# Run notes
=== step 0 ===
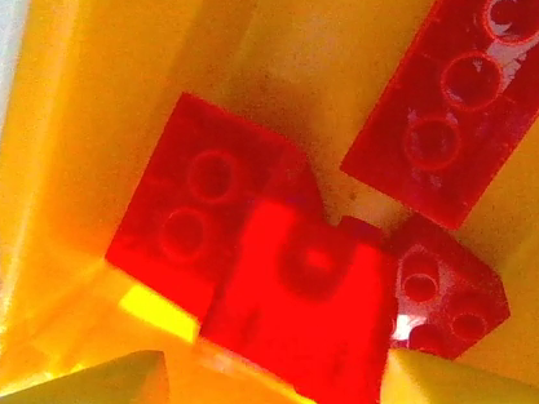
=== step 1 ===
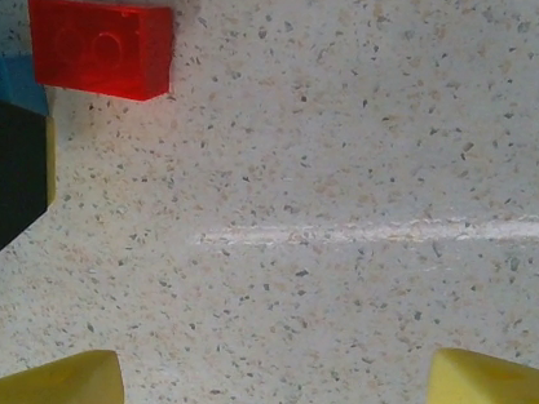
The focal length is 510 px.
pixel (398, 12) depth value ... 16.2 centimetres
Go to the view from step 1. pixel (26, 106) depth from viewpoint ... 20.9 centimetres
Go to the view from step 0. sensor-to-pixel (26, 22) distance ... 7.2 centimetres
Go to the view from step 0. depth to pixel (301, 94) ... 14.1 centimetres
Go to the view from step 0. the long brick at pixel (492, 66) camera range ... 10.4 centimetres
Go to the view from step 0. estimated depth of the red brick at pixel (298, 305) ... 11.9 centimetres
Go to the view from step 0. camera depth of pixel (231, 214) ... 12.1 centimetres
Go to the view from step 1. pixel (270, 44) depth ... 17.9 centimetres
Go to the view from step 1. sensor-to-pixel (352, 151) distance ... 18.4 centimetres
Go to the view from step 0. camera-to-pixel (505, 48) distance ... 10.3 centimetres
